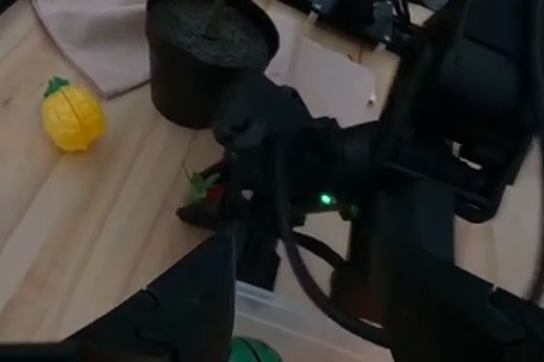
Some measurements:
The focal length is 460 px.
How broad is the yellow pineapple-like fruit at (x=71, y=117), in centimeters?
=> Just about 5.3 cm.
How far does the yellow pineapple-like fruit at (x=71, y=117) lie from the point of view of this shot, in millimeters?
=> About 366 mm from the camera.
